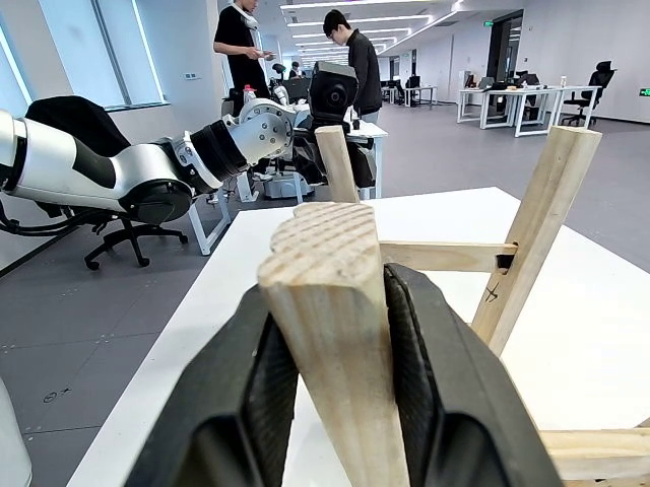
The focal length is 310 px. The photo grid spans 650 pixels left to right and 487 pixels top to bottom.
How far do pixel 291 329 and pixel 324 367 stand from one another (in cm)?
1.4

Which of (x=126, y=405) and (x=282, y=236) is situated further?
(x=126, y=405)

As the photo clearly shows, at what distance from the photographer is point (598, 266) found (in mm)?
476

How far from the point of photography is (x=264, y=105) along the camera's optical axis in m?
0.347

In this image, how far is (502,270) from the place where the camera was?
217 millimetres

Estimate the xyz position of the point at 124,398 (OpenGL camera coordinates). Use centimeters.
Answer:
(-23.4, -15.4, -33.7)

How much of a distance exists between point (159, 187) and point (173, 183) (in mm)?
14

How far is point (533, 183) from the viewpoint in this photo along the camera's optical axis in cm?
19.5

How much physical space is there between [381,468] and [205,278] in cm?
52.3

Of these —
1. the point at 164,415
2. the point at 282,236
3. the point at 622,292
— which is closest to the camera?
the point at 164,415

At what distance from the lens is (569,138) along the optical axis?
17.0cm

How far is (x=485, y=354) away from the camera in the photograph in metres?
0.058

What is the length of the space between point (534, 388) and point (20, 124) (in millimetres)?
519

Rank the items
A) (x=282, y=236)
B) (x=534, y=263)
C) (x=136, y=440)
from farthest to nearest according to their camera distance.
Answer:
1. (x=136, y=440)
2. (x=534, y=263)
3. (x=282, y=236)

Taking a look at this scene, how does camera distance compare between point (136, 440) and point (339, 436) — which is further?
point (136, 440)

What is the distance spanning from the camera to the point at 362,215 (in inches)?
3.25

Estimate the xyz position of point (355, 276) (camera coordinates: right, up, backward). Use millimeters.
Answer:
(3, -4, -61)

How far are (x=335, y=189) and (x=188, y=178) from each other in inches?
7.35

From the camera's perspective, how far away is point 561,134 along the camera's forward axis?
0.176m

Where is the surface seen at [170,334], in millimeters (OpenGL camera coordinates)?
(-232, -106, -426)

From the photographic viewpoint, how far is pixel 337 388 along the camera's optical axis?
77 mm

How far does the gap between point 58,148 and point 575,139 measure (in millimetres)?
390
